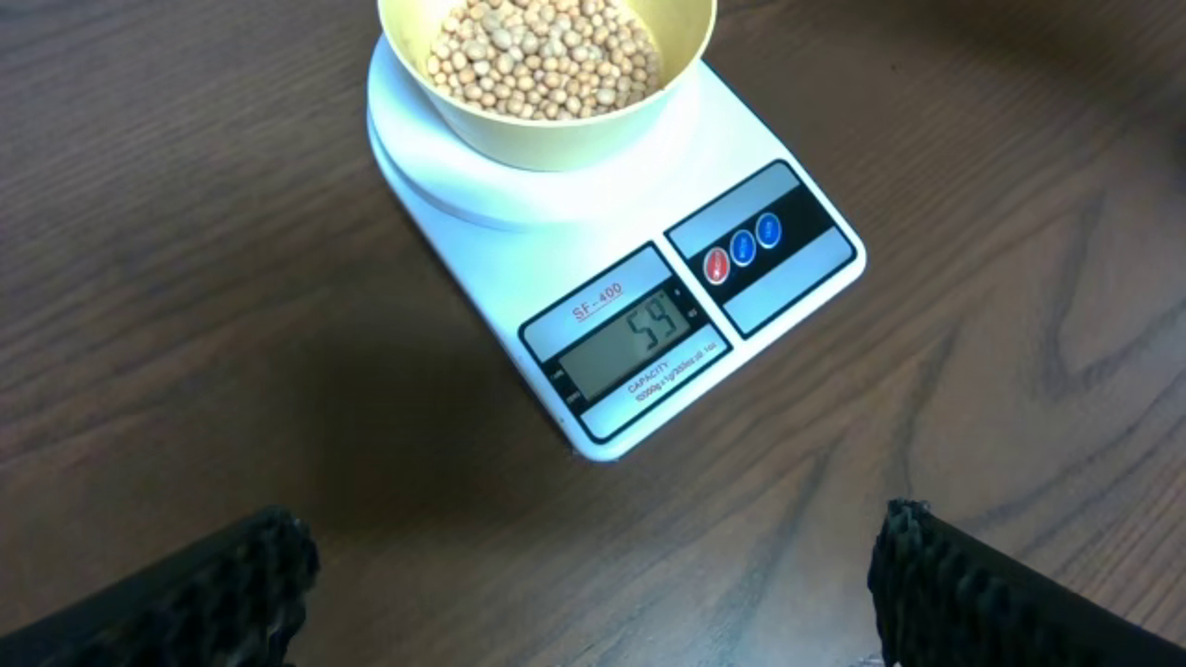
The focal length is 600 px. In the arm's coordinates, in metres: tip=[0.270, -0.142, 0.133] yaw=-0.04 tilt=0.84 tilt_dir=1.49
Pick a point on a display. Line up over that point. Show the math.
Display: at (627, 343)
Going straight down, the gripper lands at: (578, 564)
Gap right in the image ≈ 0.018 m
Gap up in the image ≈ 0.081 m
Image right, in the arm's axes = (cos(yaw), sin(yaw)) = (cos(-0.04), sin(-0.04)) = (0.999, -0.040)
Image up, in the arm's axes = (-sin(yaw), cos(yaw)) = (0.040, 0.999)
Move = gap right × image right + gap up × image up = 0.018 × (0.999, -0.040) + 0.081 × (0.040, 0.999) = (0.021, 0.080) m
Target = tip + move = (0.270, -0.142) + (0.021, 0.080) = (0.291, -0.062) m
Distance to move = √(0.021² + 0.080²) = 0.083 m
Lined up before moving (within 0.02 m)? 0.083 ≥ 0.02, so no
